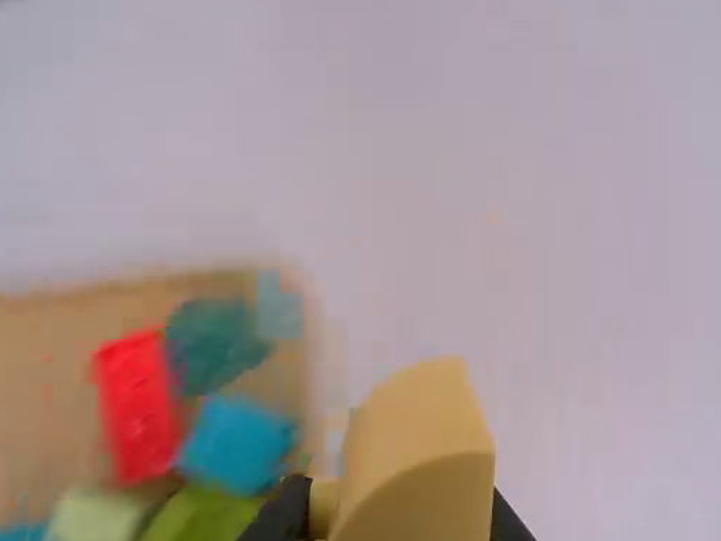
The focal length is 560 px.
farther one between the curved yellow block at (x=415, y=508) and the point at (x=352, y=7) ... the point at (x=352, y=7)
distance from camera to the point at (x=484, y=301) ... 25.6 cm
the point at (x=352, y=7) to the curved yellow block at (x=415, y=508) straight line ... 31.8 cm
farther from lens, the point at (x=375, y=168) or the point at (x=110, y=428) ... the point at (x=375, y=168)
